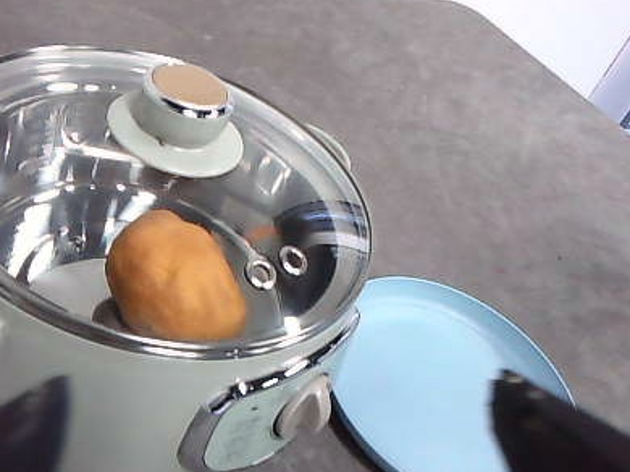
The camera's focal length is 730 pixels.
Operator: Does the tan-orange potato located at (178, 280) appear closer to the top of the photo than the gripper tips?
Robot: yes
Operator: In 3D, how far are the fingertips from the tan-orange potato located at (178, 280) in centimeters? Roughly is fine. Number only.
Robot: 26
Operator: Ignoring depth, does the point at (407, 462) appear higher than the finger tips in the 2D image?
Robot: no
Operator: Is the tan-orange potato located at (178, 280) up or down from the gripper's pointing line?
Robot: down
